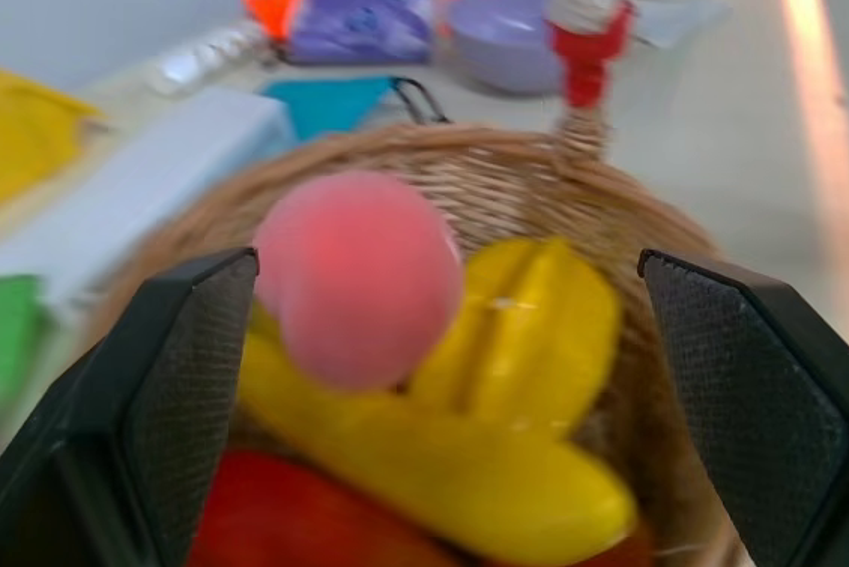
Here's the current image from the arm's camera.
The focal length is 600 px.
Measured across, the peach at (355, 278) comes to 6.0 centimetres.
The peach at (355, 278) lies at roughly 17.1 centimetres from the camera.
